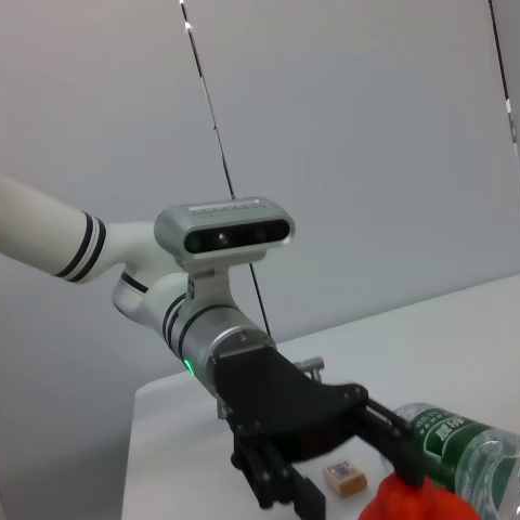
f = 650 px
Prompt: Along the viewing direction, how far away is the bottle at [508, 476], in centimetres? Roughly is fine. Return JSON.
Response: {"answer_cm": 37}

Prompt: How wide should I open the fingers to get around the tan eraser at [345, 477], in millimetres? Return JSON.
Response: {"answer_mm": 29}

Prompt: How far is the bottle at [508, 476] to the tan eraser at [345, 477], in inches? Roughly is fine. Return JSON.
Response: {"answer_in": 6}

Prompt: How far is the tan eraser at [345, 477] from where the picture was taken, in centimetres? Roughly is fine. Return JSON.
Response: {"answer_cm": 48}

